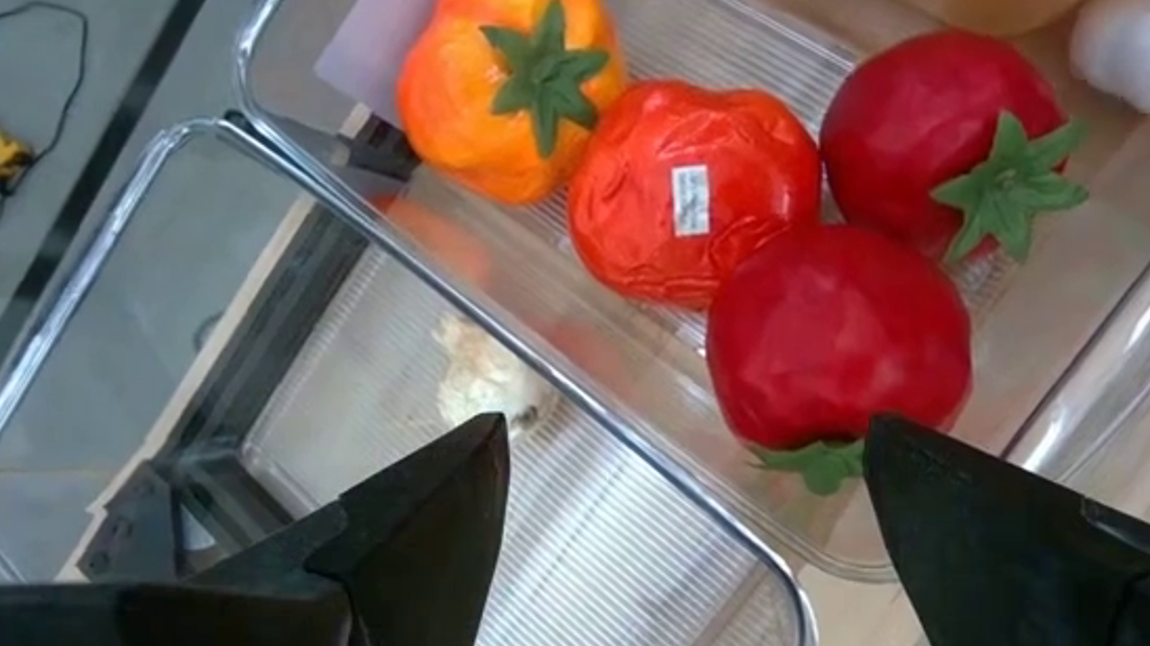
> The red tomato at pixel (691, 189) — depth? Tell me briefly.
Looking through the camera, the red tomato at pixel (691, 189) is about 198 mm away.
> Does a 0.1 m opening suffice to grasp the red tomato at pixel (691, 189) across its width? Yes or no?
Yes
